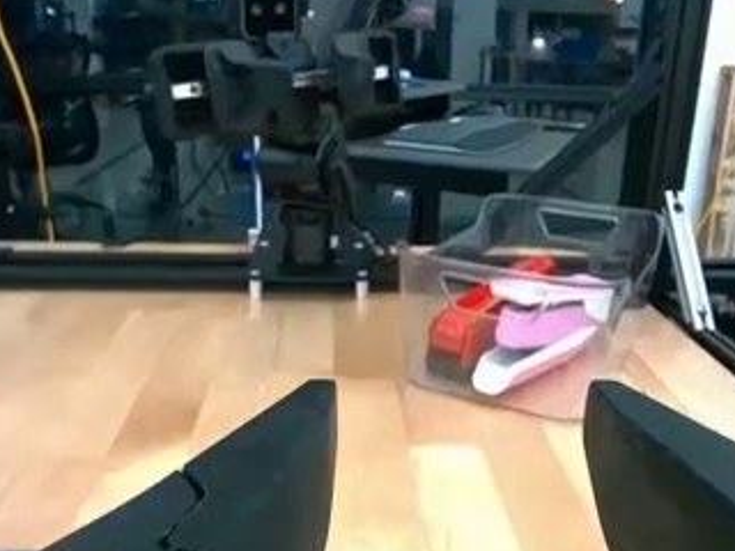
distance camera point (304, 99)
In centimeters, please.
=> Maybe 52.3 cm.
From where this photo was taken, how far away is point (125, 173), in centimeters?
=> Approximately 359.9 cm.
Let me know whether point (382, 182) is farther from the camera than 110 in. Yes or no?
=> no
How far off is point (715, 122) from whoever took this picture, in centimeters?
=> About 333.7 cm from the camera.
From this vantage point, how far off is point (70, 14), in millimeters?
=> Close to 3417 mm.
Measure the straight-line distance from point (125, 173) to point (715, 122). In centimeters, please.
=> roughly 276.6 cm
